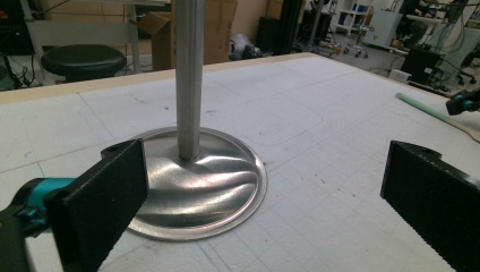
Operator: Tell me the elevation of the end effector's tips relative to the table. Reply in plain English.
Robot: The tool tip's height over the table is 8.7 centimeters.
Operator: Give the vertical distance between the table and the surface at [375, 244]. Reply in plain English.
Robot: Relative to the table, the height of the surface at [375, 244] is 0.0 centimeters.
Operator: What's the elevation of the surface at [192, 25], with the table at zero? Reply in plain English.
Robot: Measured up from the table, the surface at [192, 25] is at 12.4 centimeters.
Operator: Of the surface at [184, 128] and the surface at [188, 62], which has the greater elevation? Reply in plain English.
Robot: The one that's higher is the surface at [188, 62].
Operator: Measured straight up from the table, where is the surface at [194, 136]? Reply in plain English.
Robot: Relative to the table, the height of the surface at [194, 136] is 3.2 centimeters.
